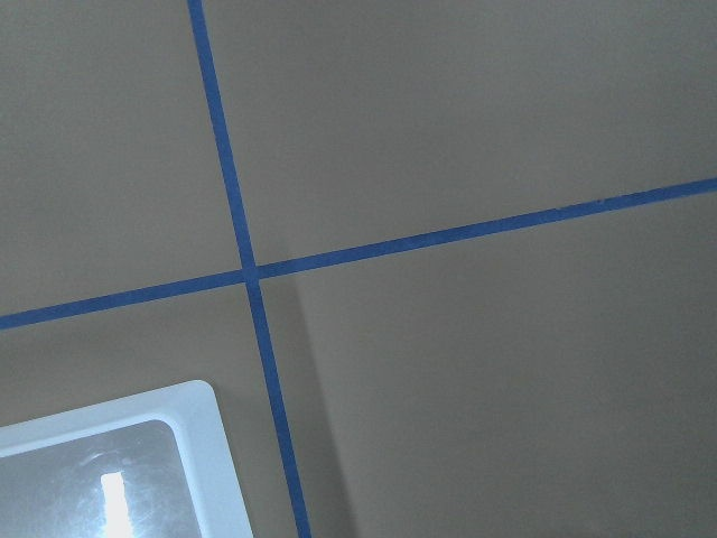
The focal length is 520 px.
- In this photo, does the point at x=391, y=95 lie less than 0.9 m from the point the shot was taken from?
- yes
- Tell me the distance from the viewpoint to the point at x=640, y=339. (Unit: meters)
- ~0.396 m
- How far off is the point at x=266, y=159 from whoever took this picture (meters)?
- ~0.378 m
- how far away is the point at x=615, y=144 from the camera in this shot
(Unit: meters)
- ~0.385 m
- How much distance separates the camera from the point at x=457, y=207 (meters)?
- ~0.385 m
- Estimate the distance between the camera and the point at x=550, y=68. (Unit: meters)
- ~0.379 m
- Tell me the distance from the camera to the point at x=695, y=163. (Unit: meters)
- ~0.387 m
